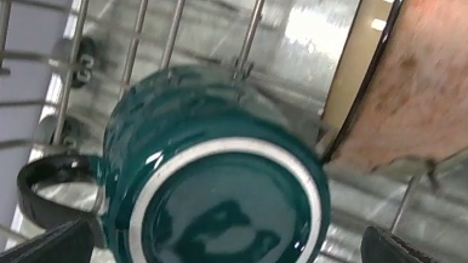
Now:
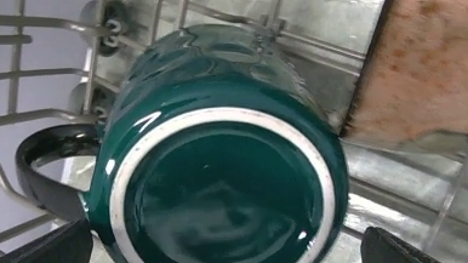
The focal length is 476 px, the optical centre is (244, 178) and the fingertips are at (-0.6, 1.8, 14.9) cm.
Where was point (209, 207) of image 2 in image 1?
[214, 225]
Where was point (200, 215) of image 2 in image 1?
[206, 232]
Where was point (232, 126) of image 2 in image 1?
[240, 155]
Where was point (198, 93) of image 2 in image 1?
[211, 126]
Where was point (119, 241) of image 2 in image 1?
[134, 257]
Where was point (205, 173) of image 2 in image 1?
[212, 196]
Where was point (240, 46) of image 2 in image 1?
[230, 85]
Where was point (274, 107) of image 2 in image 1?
[275, 138]
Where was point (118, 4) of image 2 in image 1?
[88, 41]
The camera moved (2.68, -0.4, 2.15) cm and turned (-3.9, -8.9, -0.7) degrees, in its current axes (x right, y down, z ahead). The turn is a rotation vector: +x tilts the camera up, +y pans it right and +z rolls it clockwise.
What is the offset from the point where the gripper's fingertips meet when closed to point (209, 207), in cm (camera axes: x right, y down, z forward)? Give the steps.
Same point in image 1: (214, 225)
Lens distortion: small
With the camera's turn undone = (214, 225) rotated by (3.9, 8.9, 0.7) degrees = (288, 193)
Shift in x = 288 − 209 = 79 px
Pixels from centre = 288 − 244 = 44 px
Depth = (focal length × move right − pixels from centre × move ahead) ÷ shift = (476 × 2.68 − 44 × 2.15) ÷ 79 = (1275.68 − 94.6) ÷ 79 = 1181.08 ÷ 79 = 15.0 cm
Right of the camera = (x − centre x) × depth ÷ focal length = (209 − 244) × 15.0 ÷ 476 = -1.1 cm
Down from the camera = (y − centre y) × depth ÷ focal length = (207 − 178) × 15.0 ÷ 476 = 0.9 cm
Offset = (right, down, depth) − fingertips = (-1.1, 0.9, 15.0) − (-0.6, 1.8, 14.9) = (-0.5, -0.9, 0.1) cm
Between the fingers? maybe
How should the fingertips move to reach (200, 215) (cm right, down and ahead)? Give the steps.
Same point in image 1: (206, 232)
Lens distortion: small
With the camera's turn undone = (206, 232) rotated by (3.9, 8.9, 0.7) degrees = (280, 199)
Shift in x = 280 − 200 = 80 px
Pixels from centre = 280 − 244 = 36 px
Depth = (focal length × move right − pixels from centre × move ahead) ÷ shift = (476 × 2.68 − 36 × 2.15) ÷ 80 = (1275.68 − 77.4) ÷ 80 = 1198.28 ÷ 80 = 15.0 cm
Right of the camera = (x − centre x) × depth ÷ focal length = (200 − 244) × 15.0 ÷ 476 = -1.4 cm
Down from the camera = (y − centre y) × depth ÷ focal length = (215 − 178) × 15.0 ÷ 476 = 1.2 cm
Offset = (right, down, depth) − fingertips = (-1.4, 1.2, 15.0) − (-0.6, 1.8, 14.9) = (-0.8, -0.6, 0.1) cm
Between the fingers? maybe
